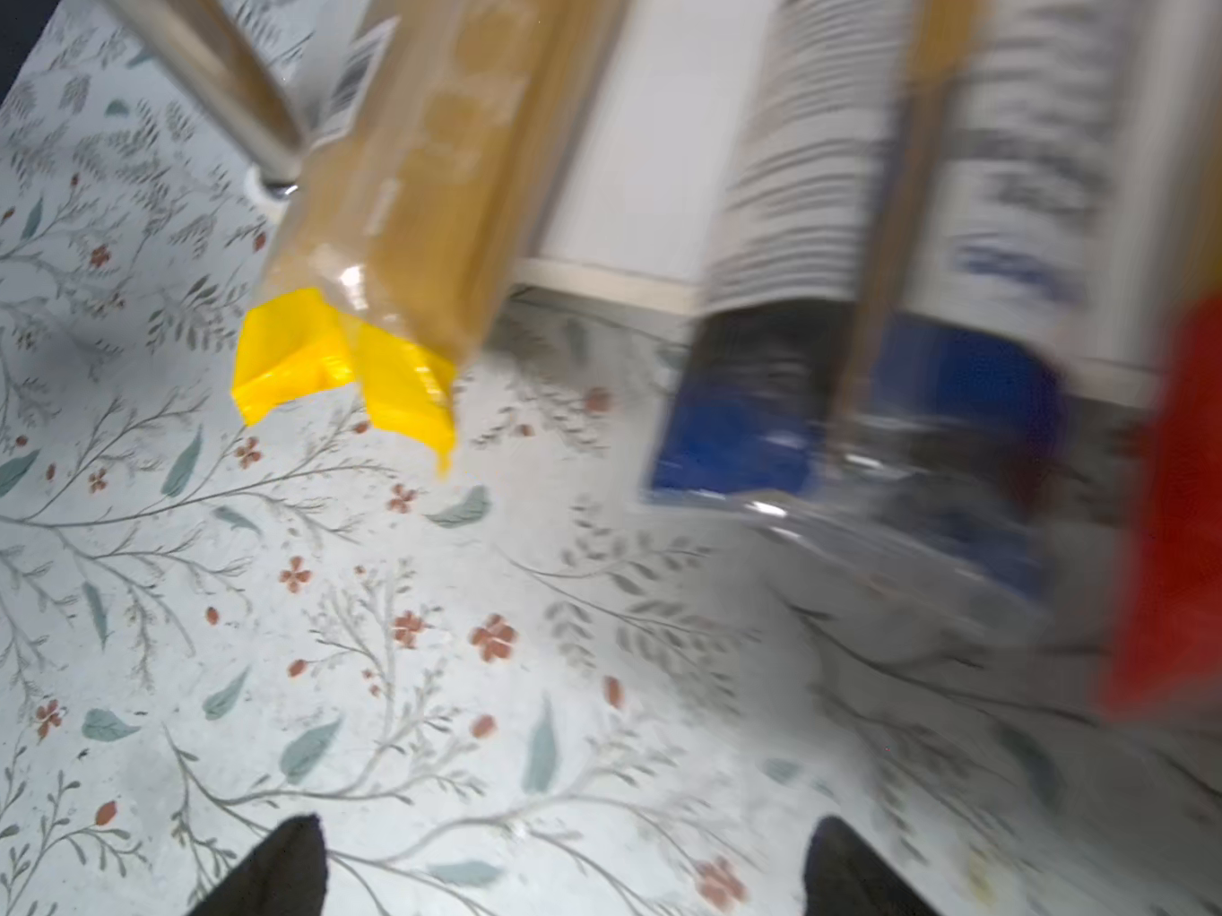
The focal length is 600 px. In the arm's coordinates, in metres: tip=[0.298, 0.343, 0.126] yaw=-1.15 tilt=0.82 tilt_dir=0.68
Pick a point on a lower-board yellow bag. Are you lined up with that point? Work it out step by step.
Lower-board yellow bag: pixel (473, 64)
Spot straight below the gripper: (650, 781)
Error right in the image ≈ -0.026 m
Error up in the image ≈ 0.177 m
Image right, in the arm's axes = (cos(yaw), sin(yaw)) = (cos(-1.15), sin(-1.15)) = (0.408, -0.913)
Image up, in the arm's axes = (-sin(yaw), cos(yaw)) = (0.913, 0.408)
Move = error right * image right + error up * image up = -0.026 * (0.408, -0.913) + 0.177 * (0.913, 0.408) = (0.151, 0.096) m
Goal = tip + move = (0.298, 0.343) + (0.151, 0.096) = (0.449, 0.439) m
Length of the move = sqrt(0.151^2 + 0.096^2) = 0.179 m
Lined up (within 0.02 m)? 0.179 >= 0.02, so no
